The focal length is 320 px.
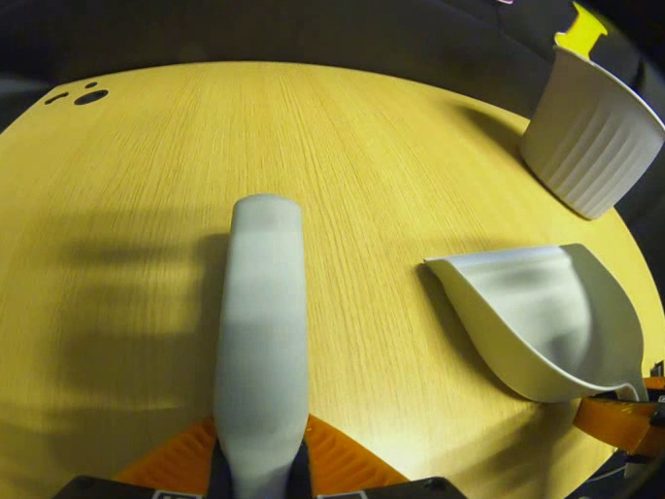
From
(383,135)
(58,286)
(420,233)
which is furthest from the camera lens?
(383,135)

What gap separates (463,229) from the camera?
25.7 centimetres

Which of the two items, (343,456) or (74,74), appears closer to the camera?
(343,456)

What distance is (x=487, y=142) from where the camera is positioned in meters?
0.408

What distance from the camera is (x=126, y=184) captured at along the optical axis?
212mm

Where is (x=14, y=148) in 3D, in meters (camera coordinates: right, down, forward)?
(-0.399, -0.176, 0.224)

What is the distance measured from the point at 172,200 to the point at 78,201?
8.9cm

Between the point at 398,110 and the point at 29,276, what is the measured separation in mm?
468

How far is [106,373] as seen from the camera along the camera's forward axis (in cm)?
12.5

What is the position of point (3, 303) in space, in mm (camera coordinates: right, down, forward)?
(-226, 38, 121)

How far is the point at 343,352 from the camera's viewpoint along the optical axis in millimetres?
168

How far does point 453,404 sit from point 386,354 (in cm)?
6.1

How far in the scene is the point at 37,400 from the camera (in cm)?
9.6

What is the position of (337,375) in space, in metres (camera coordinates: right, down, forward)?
(0.006, 0.078, 0.160)

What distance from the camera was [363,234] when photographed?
0.226 metres

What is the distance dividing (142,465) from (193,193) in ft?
0.684

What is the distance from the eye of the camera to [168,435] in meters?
0.113

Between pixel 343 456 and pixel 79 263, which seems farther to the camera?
pixel 79 263

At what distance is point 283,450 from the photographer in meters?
0.088

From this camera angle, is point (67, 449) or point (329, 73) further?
point (329, 73)

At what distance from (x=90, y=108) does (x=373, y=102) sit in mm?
397

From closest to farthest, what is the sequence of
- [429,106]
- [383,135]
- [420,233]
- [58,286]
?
[58,286]
[420,233]
[383,135]
[429,106]

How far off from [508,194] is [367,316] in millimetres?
263
